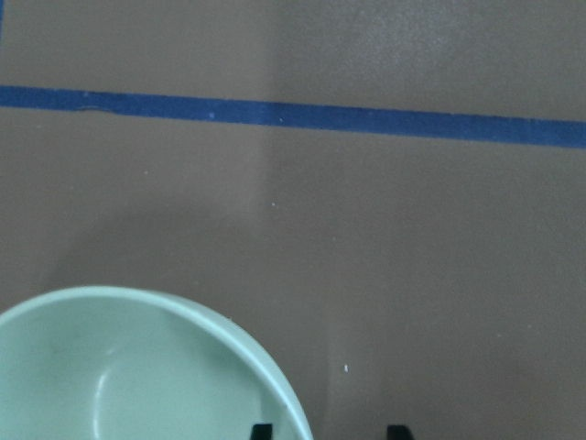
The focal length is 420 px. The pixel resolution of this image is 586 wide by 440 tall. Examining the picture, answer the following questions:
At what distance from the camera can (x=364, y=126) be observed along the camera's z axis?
6.71 inches

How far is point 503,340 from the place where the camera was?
16.1 cm

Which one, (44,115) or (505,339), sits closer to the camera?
(505,339)

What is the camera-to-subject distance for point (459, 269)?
0.164 meters

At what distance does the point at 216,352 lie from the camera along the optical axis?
17.5 centimetres

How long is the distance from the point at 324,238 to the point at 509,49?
0.335 ft

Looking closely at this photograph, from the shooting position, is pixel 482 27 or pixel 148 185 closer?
pixel 482 27

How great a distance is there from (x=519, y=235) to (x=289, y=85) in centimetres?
10.8

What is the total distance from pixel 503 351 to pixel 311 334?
0.074 m

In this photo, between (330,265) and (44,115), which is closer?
(330,265)

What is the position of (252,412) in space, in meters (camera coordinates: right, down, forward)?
(-0.017, 0.079, 0.174)

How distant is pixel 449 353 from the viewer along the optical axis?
0.164 m

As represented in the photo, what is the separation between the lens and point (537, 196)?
160 millimetres

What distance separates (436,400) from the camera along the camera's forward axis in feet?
0.541

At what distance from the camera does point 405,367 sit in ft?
0.547

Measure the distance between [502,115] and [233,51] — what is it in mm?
112

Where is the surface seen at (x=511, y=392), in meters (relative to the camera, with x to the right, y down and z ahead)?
(0.083, 0.066, 0.161)

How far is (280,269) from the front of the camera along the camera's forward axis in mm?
175

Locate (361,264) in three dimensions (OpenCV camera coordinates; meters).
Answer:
(0.027, 0.018, 0.170)

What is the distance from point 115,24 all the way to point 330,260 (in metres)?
0.141

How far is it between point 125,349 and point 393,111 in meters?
0.148
